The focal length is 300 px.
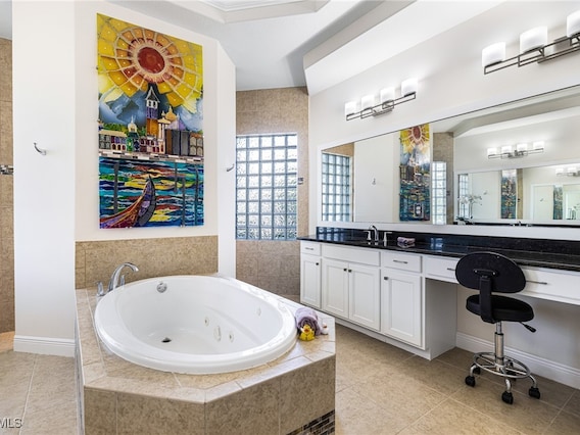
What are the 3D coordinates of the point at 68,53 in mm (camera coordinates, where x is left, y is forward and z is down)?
(1736, 2266, -1285)

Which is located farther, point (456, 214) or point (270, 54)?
point (270, 54)

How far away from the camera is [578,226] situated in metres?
1.93

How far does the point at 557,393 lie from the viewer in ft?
6.38

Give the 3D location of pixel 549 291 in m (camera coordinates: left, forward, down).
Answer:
(-1.44, 1.72, 0.41)

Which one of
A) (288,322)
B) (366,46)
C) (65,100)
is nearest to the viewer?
(288,322)

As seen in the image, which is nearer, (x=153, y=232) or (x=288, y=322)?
(x=288, y=322)

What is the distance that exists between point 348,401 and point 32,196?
2775 millimetres

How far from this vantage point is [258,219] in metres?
4.13

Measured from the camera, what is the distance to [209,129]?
287 centimetres

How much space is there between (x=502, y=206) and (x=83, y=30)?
11.5ft

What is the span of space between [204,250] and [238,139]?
1949 millimetres

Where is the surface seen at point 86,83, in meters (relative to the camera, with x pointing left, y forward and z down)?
(1.62, 2.30, -1.07)

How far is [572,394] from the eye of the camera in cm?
193

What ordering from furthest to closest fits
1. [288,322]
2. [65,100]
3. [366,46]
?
[366,46] → [65,100] → [288,322]

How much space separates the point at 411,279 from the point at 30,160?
3.14m

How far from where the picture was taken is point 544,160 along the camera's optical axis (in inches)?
81.9

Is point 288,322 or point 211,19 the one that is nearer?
point 288,322

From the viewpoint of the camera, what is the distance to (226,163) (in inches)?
119

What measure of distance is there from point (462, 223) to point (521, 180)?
503 millimetres

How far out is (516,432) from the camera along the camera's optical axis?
161 centimetres

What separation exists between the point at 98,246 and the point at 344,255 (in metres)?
2.14

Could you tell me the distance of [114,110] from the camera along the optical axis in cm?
239
